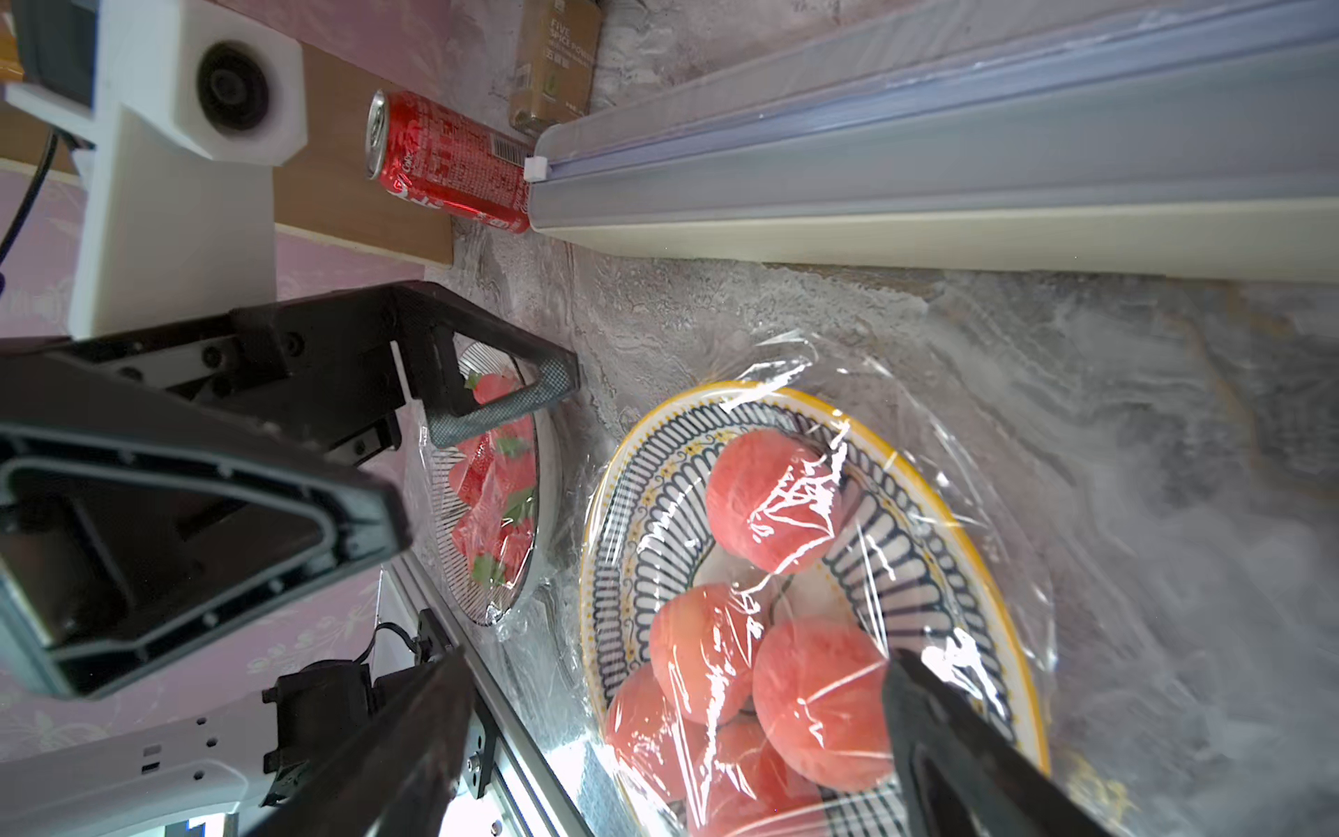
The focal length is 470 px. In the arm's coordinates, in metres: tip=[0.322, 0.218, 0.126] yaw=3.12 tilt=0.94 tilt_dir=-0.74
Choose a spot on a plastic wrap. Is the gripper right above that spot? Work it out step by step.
Plastic wrap: at (802, 533)
Where the gripper would land: (881, 588)
Offset right in the picture ≈ -0.015 m
Offset up in the picture ≈ 0.019 m
Picture right, in the arm's axes = (cos(yaw), sin(yaw)) = (cos(3.12), sin(3.12)) = (-1.000, 0.022)
Picture up, in the arm's axes = (-sin(yaw), cos(yaw)) = (-0.022, -1.000)
Move = offset right · picture right + offset up · picture up = -0.015 · (-1.000, 0.022) + 0.019 · (-0.022, -1.000) = (0.015, -0.019) m
New position = tip + move = (0.322, 0.218) + (0.015, -0.019) = (0.337, 0.199) m
Distance to move = √(0.015² + (-0.019)²) = 0.024 m
Lined up (within 0.02 m)? 0.024 ≥ 0.02, so no
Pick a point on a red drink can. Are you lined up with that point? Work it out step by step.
Red drink can: at (439, 158)
Where the gripper would land: (881, 588)
Offset right in the picture ≈ -0.259 m
Offset up in the picture ≈ 0.232 m
Picture right, in the arm's axes = (cos(yaw), sin(yaw)) = (cos(3.12), sin(3.12)) = (-1.000, 0.022)
Picture up, in the arm's axes = (-sin(yaw), cos(yaw)) = (-0.022, -1.000)
Move = offset right · picture right + offset up · picture up = -0.259 · (-1.000, 0.022) + 0.232 · (-0.022, -1.000) = (0.254, -0.238) m
New position = tip + move = (0.322, 0.218) + (0.254, -0.238) = (0.576, -0.020) m
Distance to move = √(0.254² + (-0.238)²) = 0.348 m
Lined up (within 0.02 m)? 0.348 ≥ 0.02, so no
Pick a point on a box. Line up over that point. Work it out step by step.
Box: at (541, 65)
Where the gripper would land: (881, 588)
Offset right in the picture ≈ -0.198 m
Offset up in the picture ≈ 0.285 m
Picture right, in the arm's axes = (cos(yaw), sin(yaw)) = (cos(3.12), sin(3.12)) = (-1.000, 0.022)
Picture up, in the arm's axes = (-sin(yaw), cos(yaw)) = (-0.022, -1.000)
Move = offset right · picture right + offset up · picture up = -0.198 · (-1.000, 0.022) + 0.285 · (-0.022, -1.000) = (0.192, -0.289) m
New position = tip + move = (0.322, 0.218) + (0.192, -0.289) = (0.514, -0.071) m
Distance to move = √(0.192² + (-0.289)²) = 0.347 m
Lined up before moving (within 0.02 m)? 0.347 ≥ 0.02, so no
